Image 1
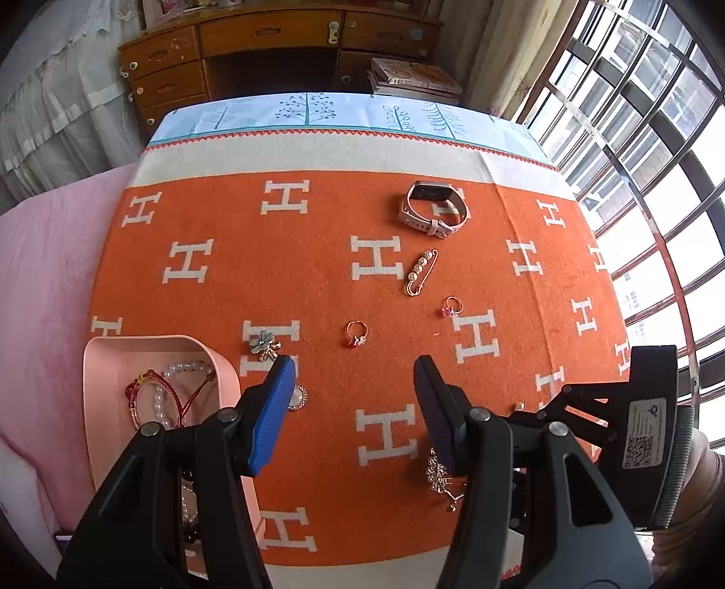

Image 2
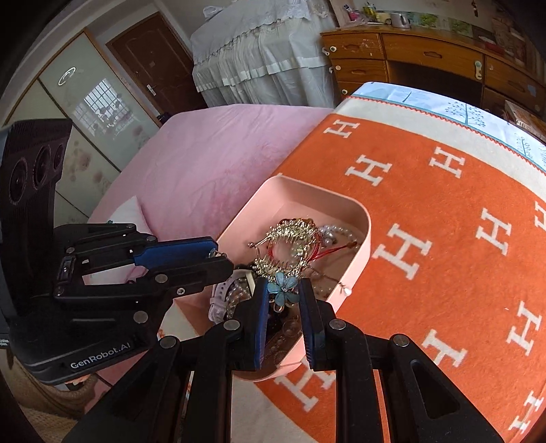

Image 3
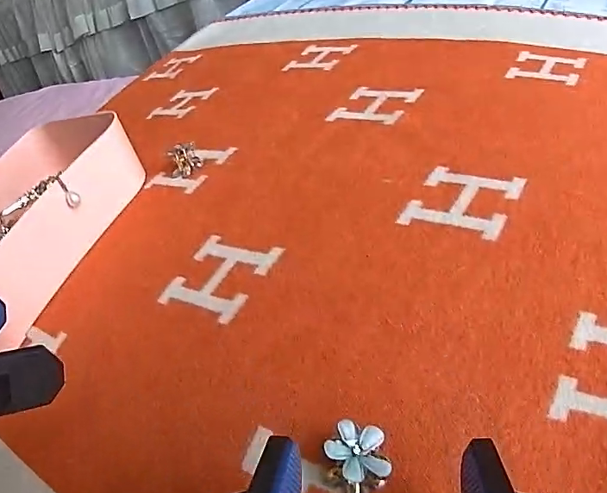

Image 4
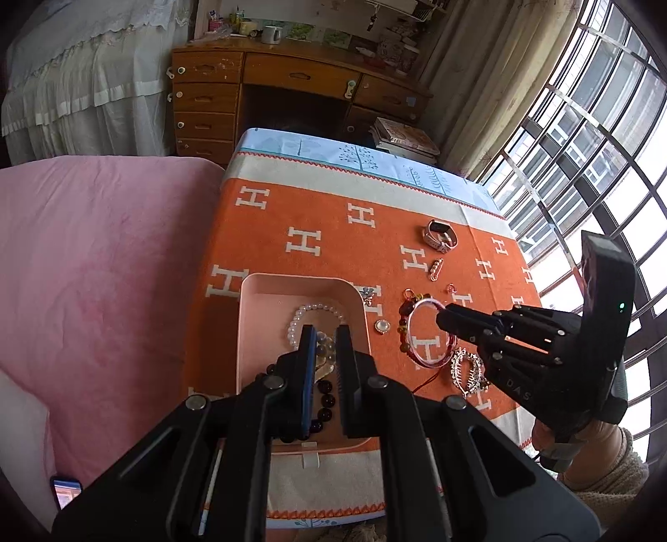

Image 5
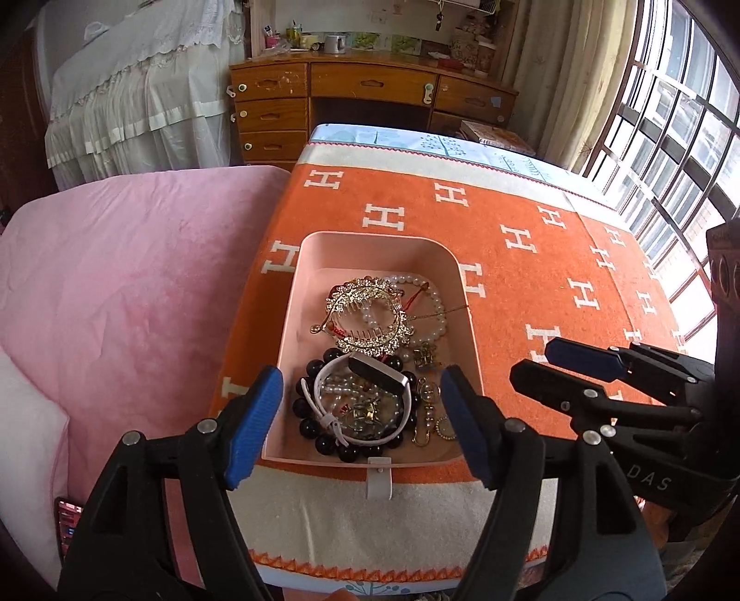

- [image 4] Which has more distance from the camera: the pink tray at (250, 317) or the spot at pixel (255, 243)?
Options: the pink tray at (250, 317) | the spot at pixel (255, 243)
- the spot at pixel (255, 243)
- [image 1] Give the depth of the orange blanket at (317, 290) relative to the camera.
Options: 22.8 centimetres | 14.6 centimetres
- 22.8 centimetres
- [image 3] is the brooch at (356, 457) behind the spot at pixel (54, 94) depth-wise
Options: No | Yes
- No
